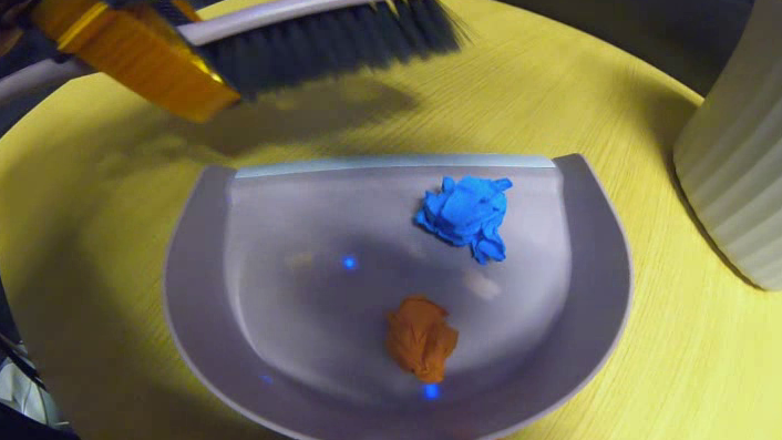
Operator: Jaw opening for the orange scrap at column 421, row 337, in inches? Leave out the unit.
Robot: 1.3
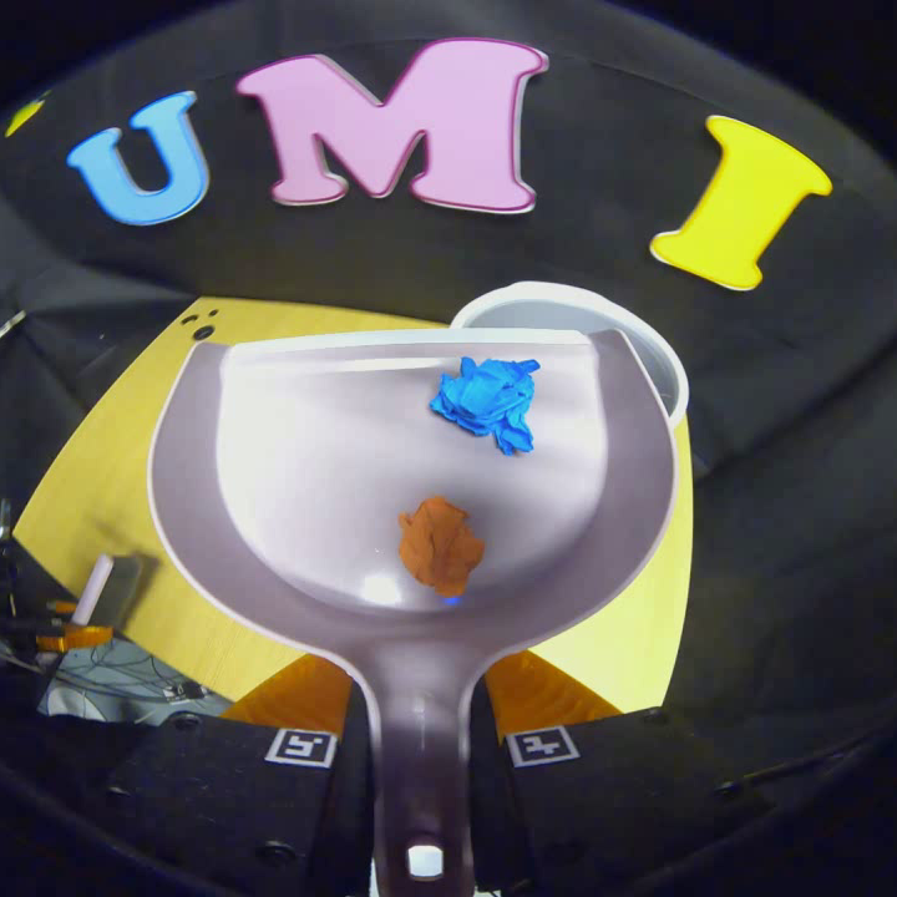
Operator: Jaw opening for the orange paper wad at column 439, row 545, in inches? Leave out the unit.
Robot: 1.4
